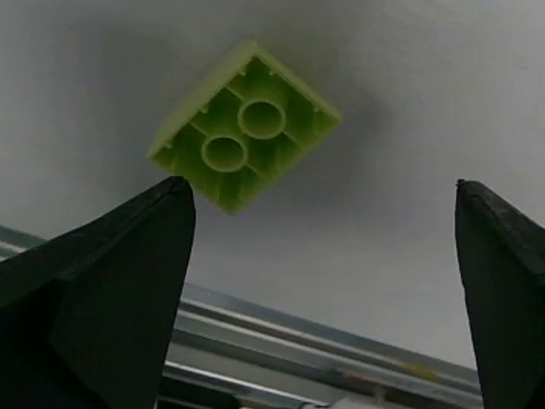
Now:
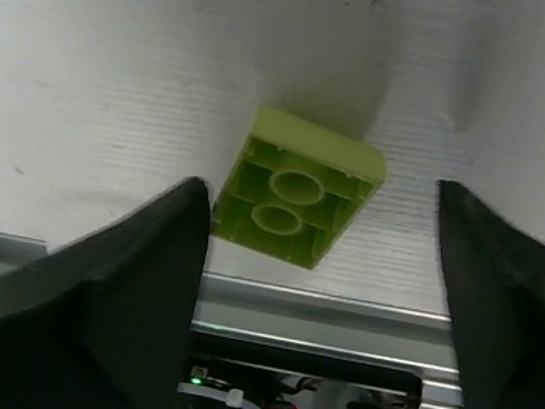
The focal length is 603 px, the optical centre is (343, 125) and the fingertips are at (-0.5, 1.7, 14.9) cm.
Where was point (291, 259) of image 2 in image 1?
[218, 200]
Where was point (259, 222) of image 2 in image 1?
[205, 156]
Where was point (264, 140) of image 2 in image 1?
[263, 62]
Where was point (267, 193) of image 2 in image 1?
[225, 124]
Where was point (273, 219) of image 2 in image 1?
[215, 154]
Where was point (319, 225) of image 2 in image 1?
[252, 167]
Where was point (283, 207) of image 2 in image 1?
[237, 139]
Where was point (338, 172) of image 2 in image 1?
[308, 105]
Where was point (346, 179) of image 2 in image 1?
[308, 114]
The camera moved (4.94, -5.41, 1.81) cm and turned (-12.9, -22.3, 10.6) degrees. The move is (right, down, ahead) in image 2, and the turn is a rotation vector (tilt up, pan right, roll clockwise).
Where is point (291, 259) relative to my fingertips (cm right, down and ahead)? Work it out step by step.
Match in image 1: (218, 200)
Lens distortion: small
With the camera's turn undone = (218, 200) rotated by (12.9, 22.3, -10.6) degrees = (459, 62)
Disparity in y = 62 − 259 = -197 px
Pixels from centre = 62 − 125 = -63 px
Depth = (focal length × move down − pixels from centre × move ahead) / disparity = (603 × (-5.41) − (-63) × 1.81) / (-197) = (-3262.23 − (-114.03)) / (-197) = -3148.2 / (-197) = 16.0 cm
Right of the camera = (x − centre x) × depth / focal length = (291 − 343) × 16.0 / 603 = -1.4 cm
Down from the camera = (y − centre y) × depth / focal length = (259 − 125) × 16.0 / 603 = 3.6 cm
Offset = (right, down, depth) − fingertips = (-1.4, 3.6, 16.0) − (-0.5, 1.7, 14.9) = (-0.9, 1.9, 1.1) cm
Between the fingers? no
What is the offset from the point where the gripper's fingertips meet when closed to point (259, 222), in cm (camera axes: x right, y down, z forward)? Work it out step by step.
Match in image 1: (205, 156)
Lens distortion: small
With the camera's turn undone = (205, 156) rotated by (12.9, 22.3, -10.6) degrees = (438, 22)
Disparity in y = 22 − 222 = -200 px
Pixels from centre = 22 − 125 = -103 px
Depth = (focal length × move down − pixels from centre × move ahead) / disparity = (603 × (-5.41) − (-103) × 1.81) / (-200) = (-3262.23 − (-186.43)) / (-200) = -3075.8 / (-200) = 15.4 cm
Right of the camera = (x − centre x) × depth / focal length = (259 − 343) × 15.4 / 603 = -2.1 cm
Down from the camera = (y − centre y) × depth / focal length = (222 − 125) × 15.4 / 603 = 2.5 cm
Offset = (right, down, depth) − fingertips = (-2.1, 2.5, 15.4) − (-0.5, 1.7, 14.9) = (-1.6, 0.8, 0.5) cm
Between the fingers? yes
